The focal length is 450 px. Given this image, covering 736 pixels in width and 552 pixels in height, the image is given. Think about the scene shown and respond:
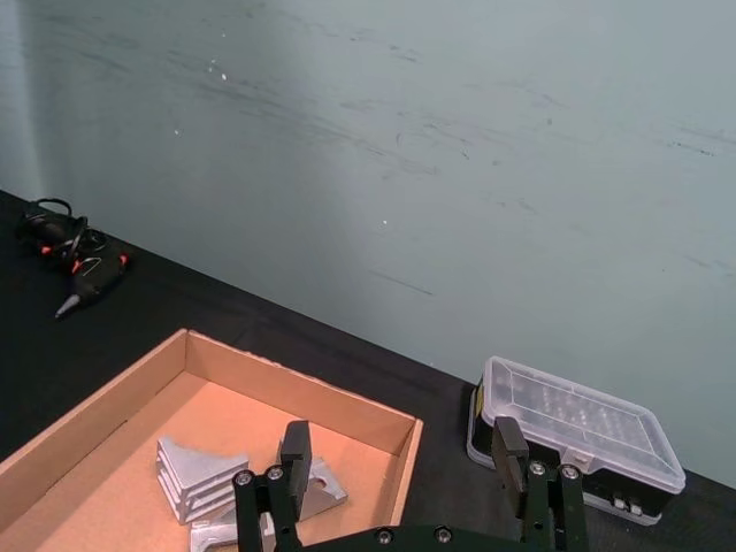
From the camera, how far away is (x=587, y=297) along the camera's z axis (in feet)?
2.159

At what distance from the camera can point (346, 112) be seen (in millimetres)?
682

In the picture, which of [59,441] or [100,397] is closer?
[59,441]

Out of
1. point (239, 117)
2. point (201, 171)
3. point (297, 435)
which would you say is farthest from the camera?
point (201, 171)

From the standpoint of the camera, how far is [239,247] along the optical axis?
0.834m

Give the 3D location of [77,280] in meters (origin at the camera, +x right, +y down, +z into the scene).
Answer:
(-0.266, 0.003, 0.413)

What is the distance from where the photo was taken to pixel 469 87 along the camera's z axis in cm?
61.4

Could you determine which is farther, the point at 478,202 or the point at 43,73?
the point at 43,73

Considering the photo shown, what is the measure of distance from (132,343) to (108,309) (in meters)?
0.057

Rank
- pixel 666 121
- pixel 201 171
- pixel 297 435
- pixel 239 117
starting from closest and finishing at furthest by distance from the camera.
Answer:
pixel 297 435, pixel 666 121, pixel 239 117, pixel 201 171

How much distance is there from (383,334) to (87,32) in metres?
0.739

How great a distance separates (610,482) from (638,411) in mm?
90

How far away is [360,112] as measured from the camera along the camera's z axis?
2.214 ft

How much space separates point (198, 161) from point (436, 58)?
17.49 inches

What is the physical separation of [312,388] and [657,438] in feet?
0.954

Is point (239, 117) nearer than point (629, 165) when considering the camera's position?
No

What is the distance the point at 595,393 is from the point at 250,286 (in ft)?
2.056

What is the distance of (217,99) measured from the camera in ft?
2.445

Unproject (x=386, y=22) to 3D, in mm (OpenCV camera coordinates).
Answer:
(28, -351, 620)

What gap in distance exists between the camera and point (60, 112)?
0.867 meters

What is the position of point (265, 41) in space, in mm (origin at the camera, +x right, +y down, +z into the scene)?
(-155, -359, 686)

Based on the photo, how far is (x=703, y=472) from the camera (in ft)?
2.277

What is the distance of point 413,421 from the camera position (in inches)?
13.29
